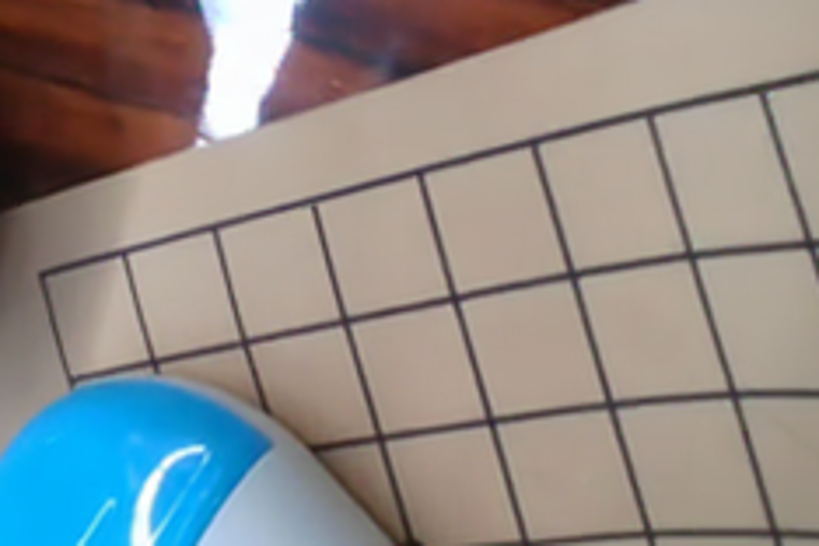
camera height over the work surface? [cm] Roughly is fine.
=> 24 cm
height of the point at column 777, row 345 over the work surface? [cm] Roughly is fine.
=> 2 cm
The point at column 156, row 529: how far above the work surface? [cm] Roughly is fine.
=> 3 cm
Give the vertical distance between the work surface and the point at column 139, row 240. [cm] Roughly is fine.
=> 0 cm
